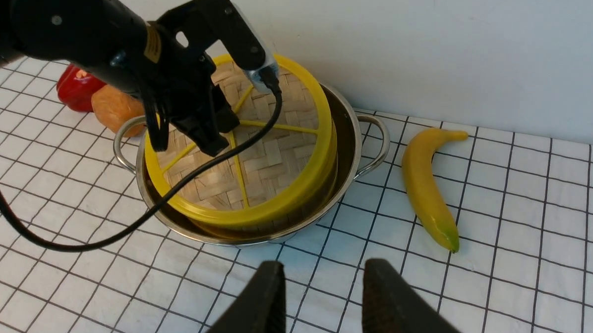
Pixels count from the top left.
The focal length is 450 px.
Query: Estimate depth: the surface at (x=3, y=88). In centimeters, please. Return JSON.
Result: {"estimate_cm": 78.1}
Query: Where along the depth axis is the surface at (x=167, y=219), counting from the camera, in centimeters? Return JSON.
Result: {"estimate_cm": 51.0}
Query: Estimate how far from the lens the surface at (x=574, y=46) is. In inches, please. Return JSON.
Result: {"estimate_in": 19.5}
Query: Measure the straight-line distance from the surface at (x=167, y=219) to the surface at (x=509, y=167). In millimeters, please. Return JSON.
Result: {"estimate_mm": 433}
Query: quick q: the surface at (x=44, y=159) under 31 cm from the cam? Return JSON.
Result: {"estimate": false}
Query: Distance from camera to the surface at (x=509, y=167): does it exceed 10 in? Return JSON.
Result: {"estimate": true}
